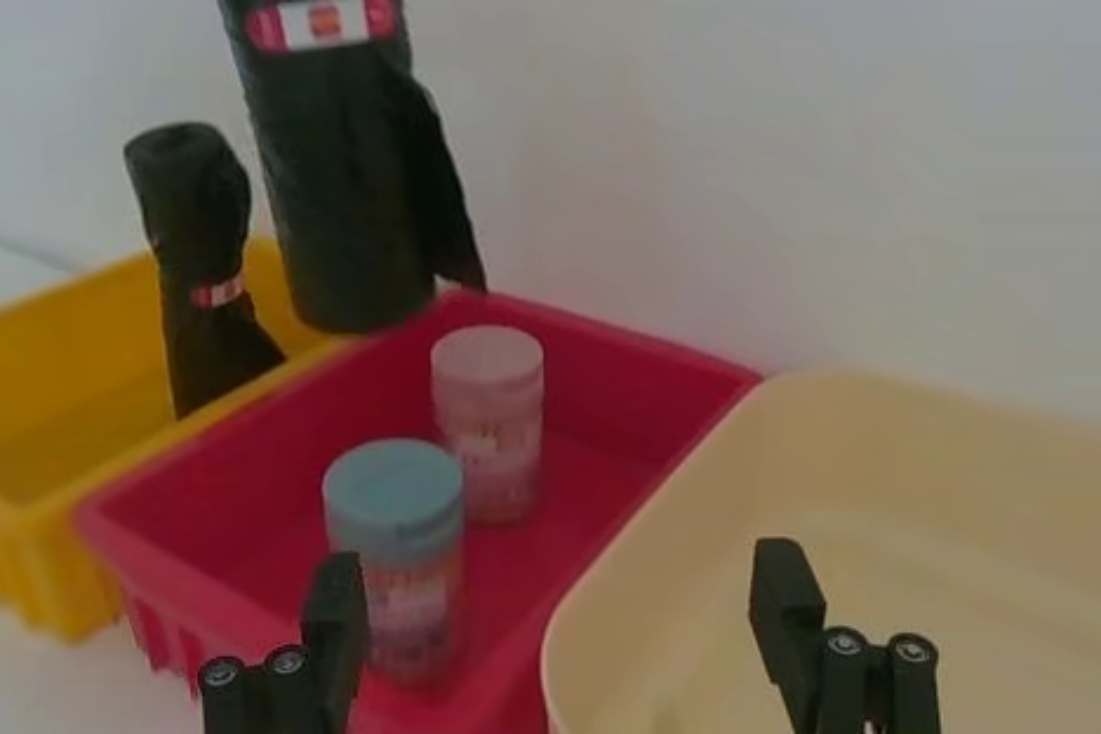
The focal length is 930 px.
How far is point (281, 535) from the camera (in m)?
0.417
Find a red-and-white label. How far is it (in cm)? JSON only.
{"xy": [337, 22], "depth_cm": 22.7}
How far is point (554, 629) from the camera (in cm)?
27.2
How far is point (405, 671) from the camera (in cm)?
34.1
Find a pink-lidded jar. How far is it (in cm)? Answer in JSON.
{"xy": [488, 365], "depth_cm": 39.8}
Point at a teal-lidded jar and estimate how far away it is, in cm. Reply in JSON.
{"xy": [394, 492], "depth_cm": 31.9}
